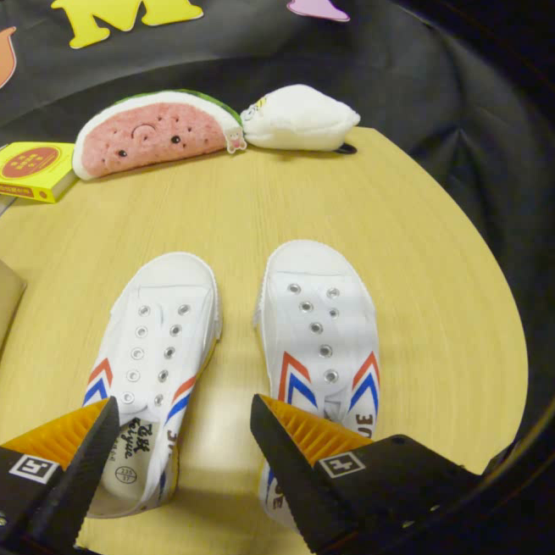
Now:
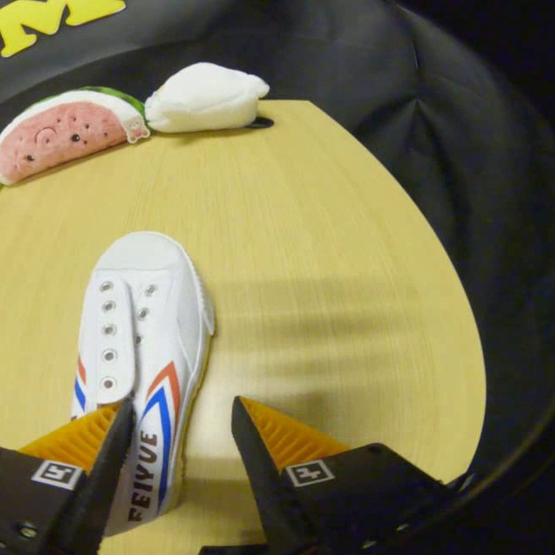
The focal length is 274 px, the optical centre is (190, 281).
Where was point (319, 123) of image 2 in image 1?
[392, 153]
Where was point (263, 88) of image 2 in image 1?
[356, 117]
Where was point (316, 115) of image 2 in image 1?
[387, 145]
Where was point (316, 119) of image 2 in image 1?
[389, 149]
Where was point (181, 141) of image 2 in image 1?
[279, 157]
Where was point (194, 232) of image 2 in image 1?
[330, 246]
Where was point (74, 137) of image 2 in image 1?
[174, 138]
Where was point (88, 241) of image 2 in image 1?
[219, 245]
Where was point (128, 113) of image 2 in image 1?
[229, 122]
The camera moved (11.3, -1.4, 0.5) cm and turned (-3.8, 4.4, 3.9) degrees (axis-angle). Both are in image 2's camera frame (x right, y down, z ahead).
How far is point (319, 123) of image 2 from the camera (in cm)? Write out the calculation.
Same point in image 1: (392, 153)
Lens distortion: too large to triangulate
Depth by eye: about 35.7 cm
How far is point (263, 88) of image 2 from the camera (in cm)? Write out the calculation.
Same point in image 1: (356, 117)
Lens distortion: too large to triangulate
Depth by eye: about 27.5 cm
